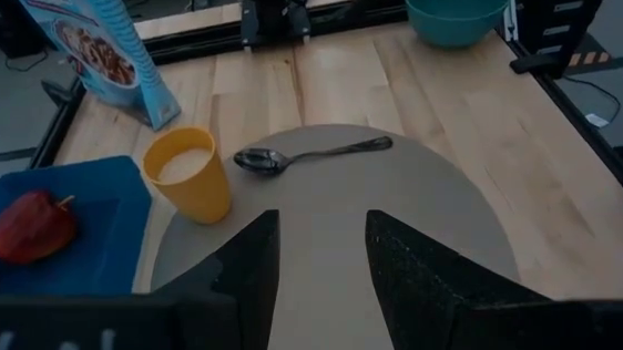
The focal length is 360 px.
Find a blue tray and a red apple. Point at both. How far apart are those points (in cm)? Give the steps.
Blue tray: pixel (114, 234), depth: about 37.4 cm
Red apple: pixel (33, 229), depth: about 40.4 cm
Offset across the image: about 10.8 cm
Depth offset = 40.4 - 37.4 = 3.0 cm
Distance = sqrt(offset across the image^2 + depth offset^2) = sqrt(10.8^2 + 3.0^2) = 11.2 cm
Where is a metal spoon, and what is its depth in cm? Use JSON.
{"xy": [265, 162], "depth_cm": 45.3}
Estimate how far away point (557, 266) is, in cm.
34.3
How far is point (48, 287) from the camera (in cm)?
41.2
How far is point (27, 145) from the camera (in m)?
2.007
